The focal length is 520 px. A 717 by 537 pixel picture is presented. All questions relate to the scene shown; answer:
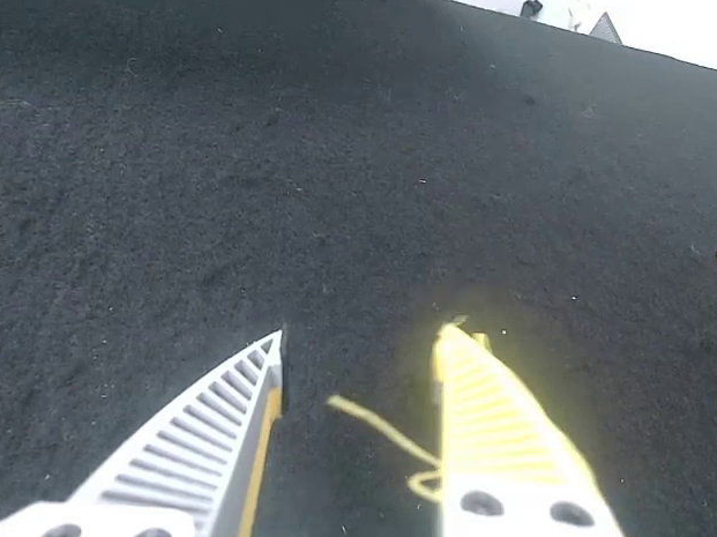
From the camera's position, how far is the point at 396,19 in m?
0.364

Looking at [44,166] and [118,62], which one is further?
[118,62]

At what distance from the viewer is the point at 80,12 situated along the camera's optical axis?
0.978 ft

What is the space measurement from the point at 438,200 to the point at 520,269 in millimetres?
54

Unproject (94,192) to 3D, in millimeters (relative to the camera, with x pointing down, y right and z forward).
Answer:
(-34, -117, 229)

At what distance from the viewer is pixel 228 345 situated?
0.663 ft

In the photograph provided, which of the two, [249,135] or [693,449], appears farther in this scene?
[249,135]

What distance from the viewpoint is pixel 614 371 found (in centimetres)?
23.5

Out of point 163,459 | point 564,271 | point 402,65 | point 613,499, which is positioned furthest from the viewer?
point 402,65

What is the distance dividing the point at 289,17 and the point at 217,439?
12.16 inches

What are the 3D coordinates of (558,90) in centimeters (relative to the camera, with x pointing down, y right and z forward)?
(-11.8, 13.3, 35.2)

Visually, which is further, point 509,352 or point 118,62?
point 118,62

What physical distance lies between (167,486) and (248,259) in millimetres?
148

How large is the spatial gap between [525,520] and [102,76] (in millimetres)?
286

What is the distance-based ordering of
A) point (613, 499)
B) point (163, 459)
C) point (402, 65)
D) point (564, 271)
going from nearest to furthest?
point (163, 459) < point (613, 499) < point (564, 271) < point (402, 65)

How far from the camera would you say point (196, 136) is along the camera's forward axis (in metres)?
0.261

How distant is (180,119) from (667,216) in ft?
0.894

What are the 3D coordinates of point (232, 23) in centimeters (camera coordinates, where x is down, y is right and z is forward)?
(-15.1, -7.8, 32.1)

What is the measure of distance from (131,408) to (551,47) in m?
0.360

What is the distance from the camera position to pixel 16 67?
0.860ft

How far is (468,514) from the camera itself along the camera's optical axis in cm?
7.5

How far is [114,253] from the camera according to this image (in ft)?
0.703

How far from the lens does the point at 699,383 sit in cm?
24.1
